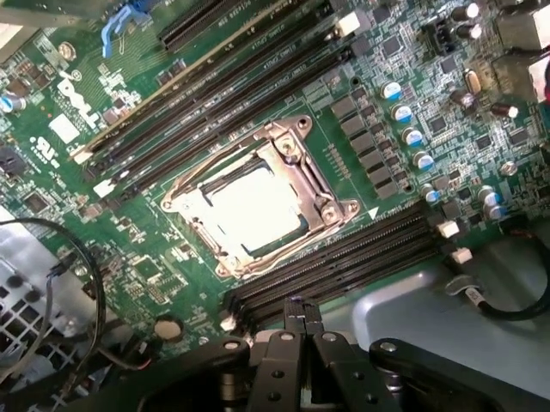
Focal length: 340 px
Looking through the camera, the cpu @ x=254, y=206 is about 0.191 metres away.
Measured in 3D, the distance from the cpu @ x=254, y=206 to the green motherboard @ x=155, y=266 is 0.087 metres.
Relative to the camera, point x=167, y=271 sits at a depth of 0.228 metres.
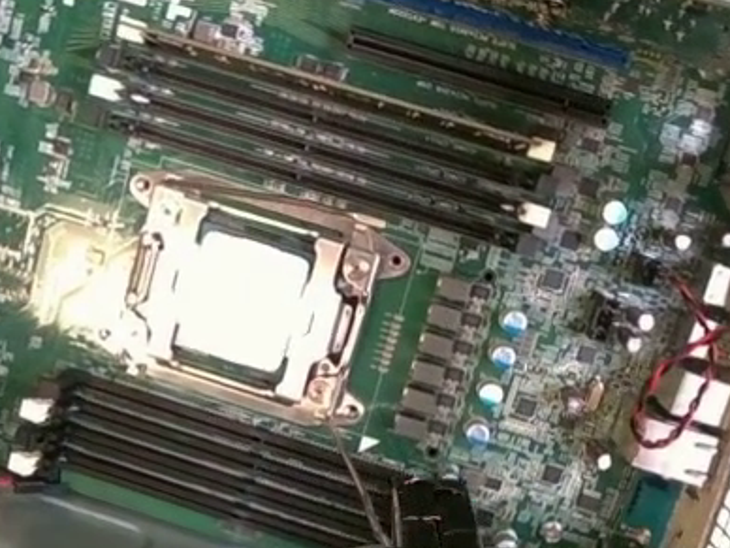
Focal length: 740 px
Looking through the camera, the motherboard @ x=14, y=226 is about 0.270 metres away.
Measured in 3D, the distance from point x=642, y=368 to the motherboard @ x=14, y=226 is 0.230 metres.
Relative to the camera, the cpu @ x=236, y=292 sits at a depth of 0.257 metres.
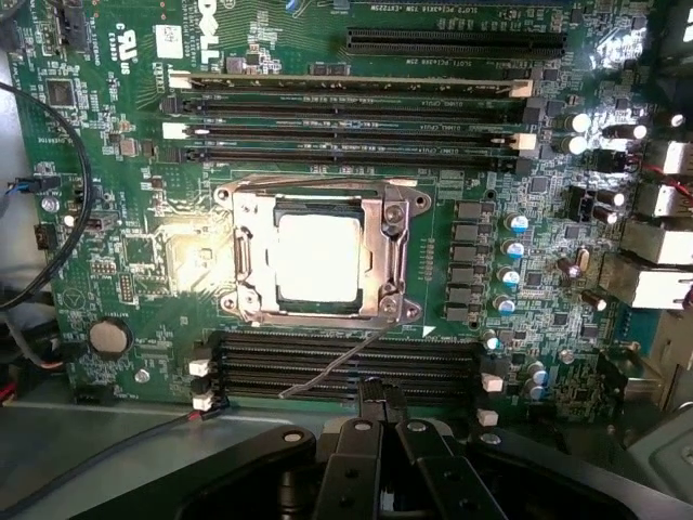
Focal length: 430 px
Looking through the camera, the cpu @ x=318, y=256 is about 0.202 metres away.
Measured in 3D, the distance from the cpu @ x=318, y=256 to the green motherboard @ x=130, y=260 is 0.099 metres.
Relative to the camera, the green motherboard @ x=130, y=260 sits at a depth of 0.217 metres.
